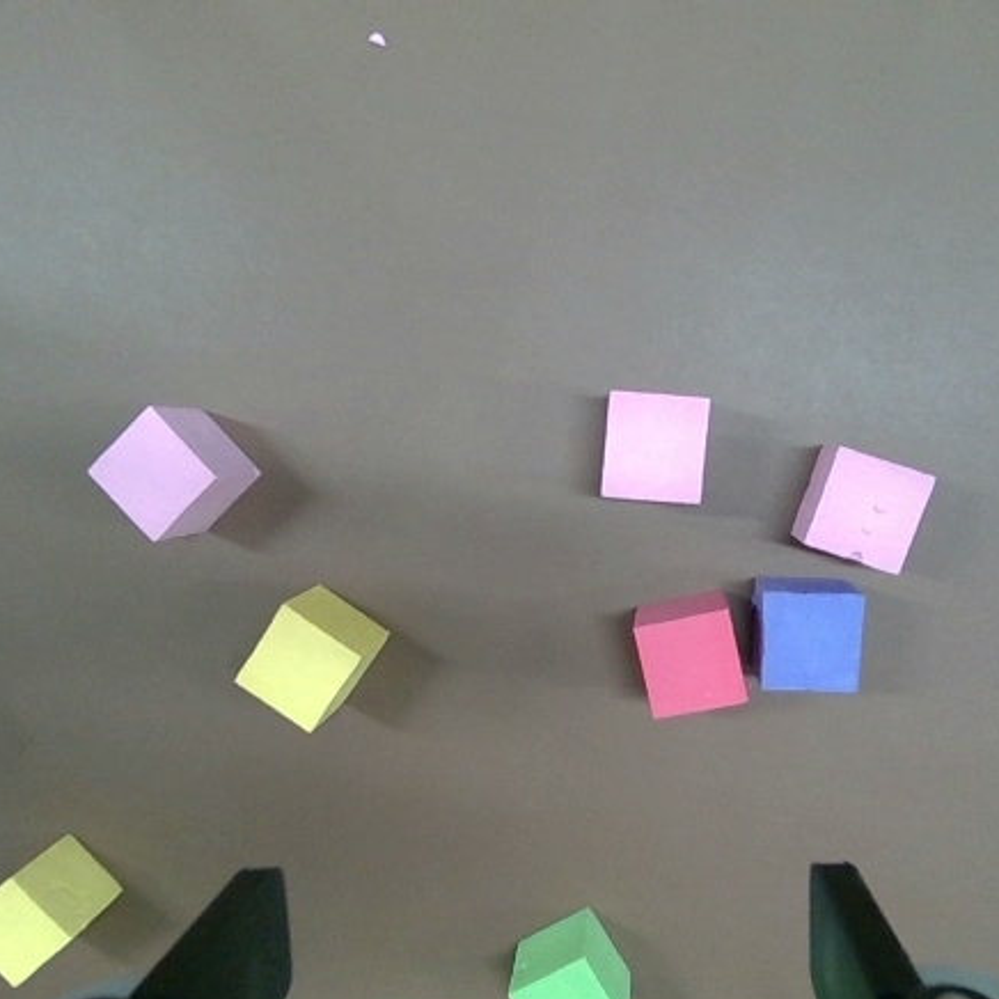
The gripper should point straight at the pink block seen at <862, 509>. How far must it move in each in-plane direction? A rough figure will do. Right: 162mm; up: 44mm
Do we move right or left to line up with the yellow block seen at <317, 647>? Left
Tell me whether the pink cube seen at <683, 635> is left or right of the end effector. Right
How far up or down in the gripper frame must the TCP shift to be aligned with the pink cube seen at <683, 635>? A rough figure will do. Down: 33mm
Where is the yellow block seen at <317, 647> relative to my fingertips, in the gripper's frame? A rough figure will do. Left: 168mm; down: 44mm; forward: 387mm
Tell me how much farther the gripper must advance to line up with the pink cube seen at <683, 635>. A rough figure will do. 372mm
